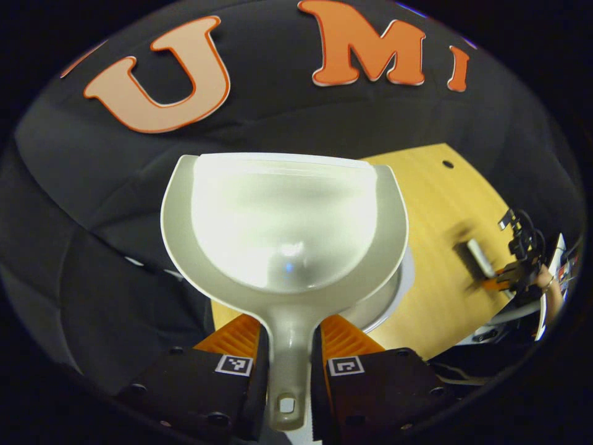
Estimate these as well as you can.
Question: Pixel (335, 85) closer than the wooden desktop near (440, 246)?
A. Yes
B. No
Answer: A

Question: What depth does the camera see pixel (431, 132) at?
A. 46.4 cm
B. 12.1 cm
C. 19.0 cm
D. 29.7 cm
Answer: A

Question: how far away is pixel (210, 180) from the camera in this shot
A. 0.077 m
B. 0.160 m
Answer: B

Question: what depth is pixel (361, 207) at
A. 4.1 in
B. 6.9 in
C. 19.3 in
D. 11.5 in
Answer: B

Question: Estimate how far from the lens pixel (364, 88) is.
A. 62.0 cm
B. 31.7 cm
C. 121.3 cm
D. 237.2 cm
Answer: B

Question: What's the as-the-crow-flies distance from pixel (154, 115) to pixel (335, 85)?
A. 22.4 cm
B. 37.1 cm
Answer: B

